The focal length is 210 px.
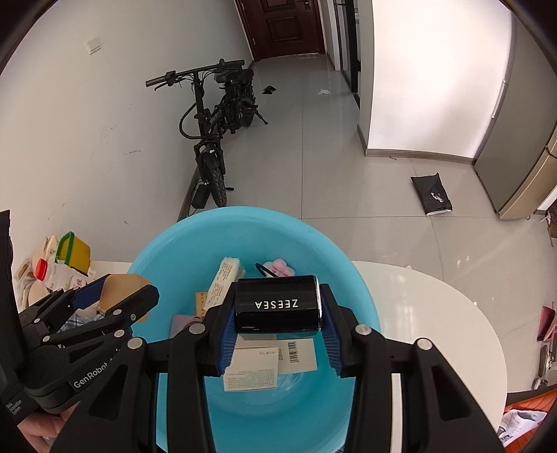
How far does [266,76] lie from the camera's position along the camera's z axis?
2.329m

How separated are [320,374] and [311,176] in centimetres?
123.8

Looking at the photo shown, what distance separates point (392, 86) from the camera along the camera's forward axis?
2.740ft

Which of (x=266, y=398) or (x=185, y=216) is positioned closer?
(x=266, y=398)

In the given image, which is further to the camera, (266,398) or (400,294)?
(400,294)

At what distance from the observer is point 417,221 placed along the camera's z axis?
102.9 centimetres

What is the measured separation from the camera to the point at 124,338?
0.277 feet

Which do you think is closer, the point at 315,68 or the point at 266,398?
the point at 266,398

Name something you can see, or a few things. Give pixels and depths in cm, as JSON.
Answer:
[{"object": "white worktop", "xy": [435, 314], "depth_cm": 23.4}, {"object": "glossy black box", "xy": [276, 306], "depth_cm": 9.4}]

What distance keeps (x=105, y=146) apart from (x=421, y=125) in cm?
176.8

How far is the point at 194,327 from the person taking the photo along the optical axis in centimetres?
7.5

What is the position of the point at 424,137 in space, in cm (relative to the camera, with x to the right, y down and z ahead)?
(99.0, -65.0, 107.9)

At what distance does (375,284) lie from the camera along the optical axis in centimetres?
27.7

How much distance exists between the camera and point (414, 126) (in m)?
1.034

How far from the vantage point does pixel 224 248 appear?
0.847ft

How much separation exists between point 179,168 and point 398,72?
1478mm

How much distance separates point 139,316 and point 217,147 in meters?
1.120

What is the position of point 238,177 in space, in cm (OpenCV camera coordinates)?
(-27.1, -39.3, 144.6)
